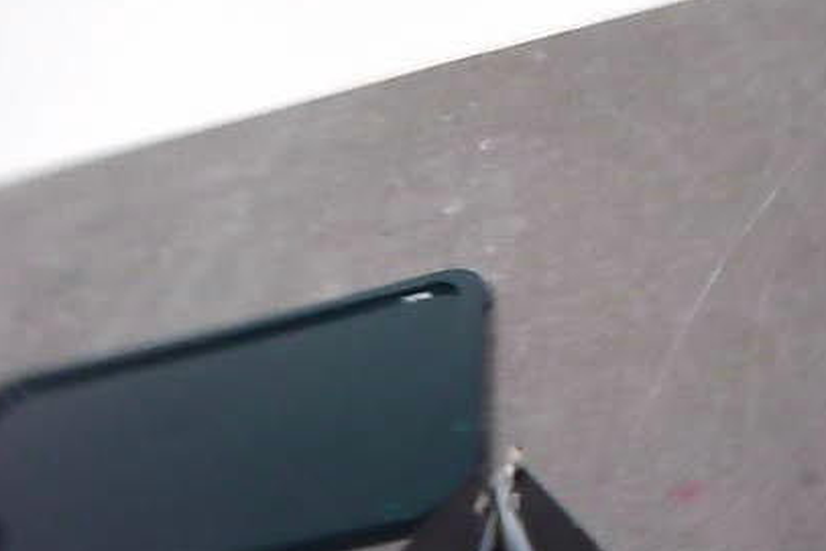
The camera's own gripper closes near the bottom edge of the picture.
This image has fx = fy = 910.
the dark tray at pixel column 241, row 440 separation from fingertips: 0.274 m
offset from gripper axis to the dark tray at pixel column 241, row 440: 0.105 m to the left, then 0.111 m down
